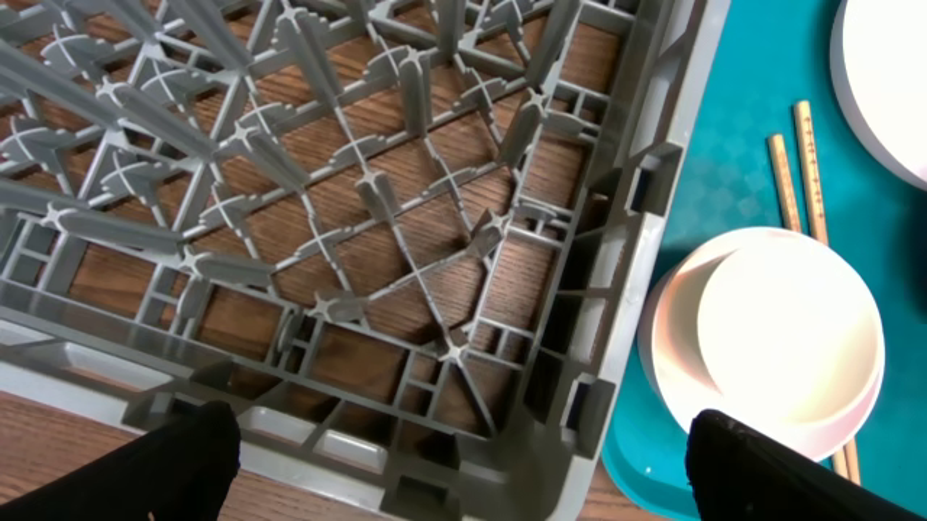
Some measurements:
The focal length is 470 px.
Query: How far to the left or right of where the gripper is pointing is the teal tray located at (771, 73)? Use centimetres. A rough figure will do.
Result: right by 19 centimetres
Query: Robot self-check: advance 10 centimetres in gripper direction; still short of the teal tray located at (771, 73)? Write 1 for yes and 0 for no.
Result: 1
